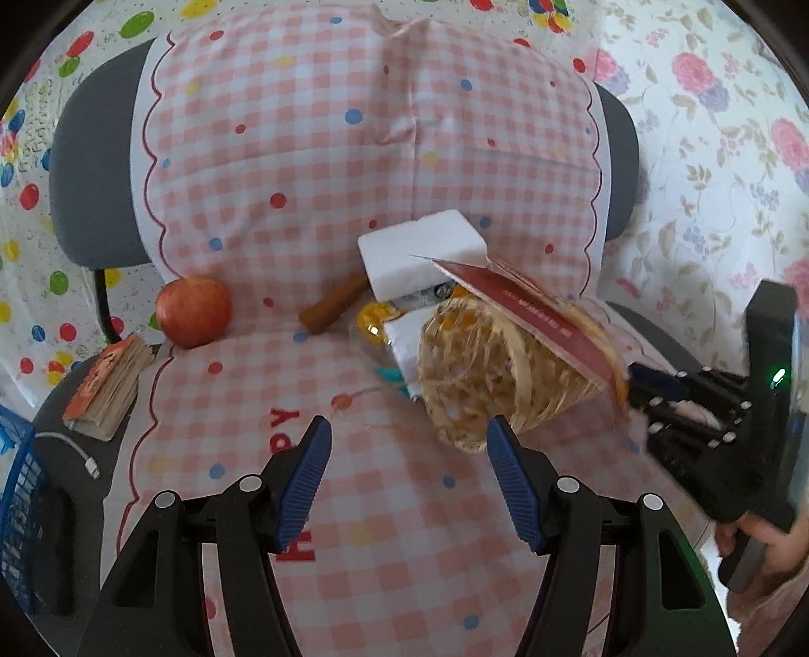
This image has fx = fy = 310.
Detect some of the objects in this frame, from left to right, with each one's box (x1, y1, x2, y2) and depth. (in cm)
- red apple: [156, 276, 232, 349]; 23.8 cm
- brown wooden handle: [298, 271, 370, 335]; 27.5 cm
- white foam block: [358, 210, 487, 302]; 24.8 cm
- wicker basket: [418, 297, 598, 453]; 14.7 cm

